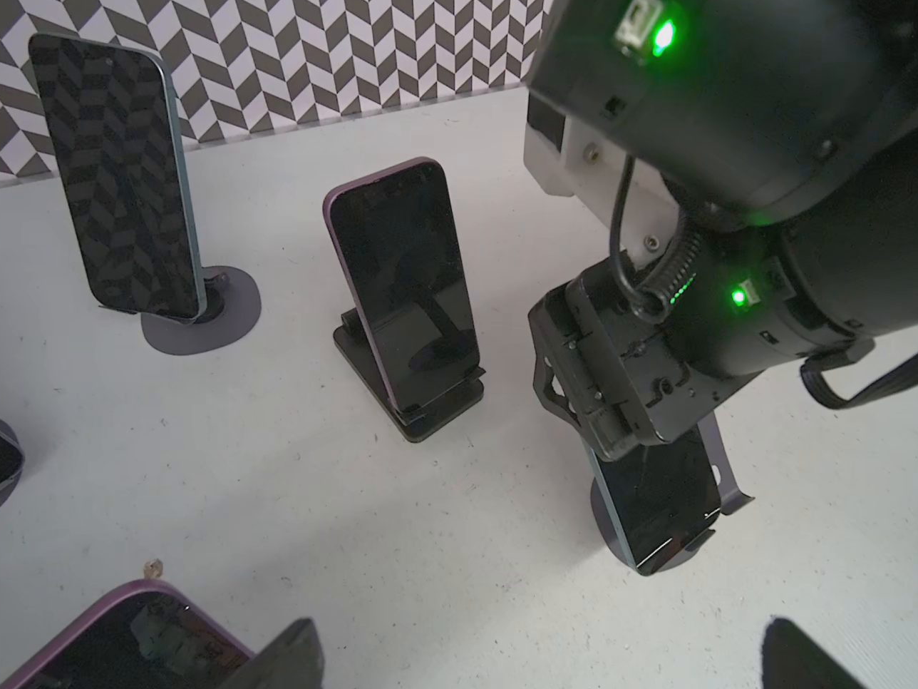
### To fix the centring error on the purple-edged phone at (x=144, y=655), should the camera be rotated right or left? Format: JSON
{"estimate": "left"}

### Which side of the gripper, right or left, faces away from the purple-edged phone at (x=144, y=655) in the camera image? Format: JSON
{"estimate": "right"}

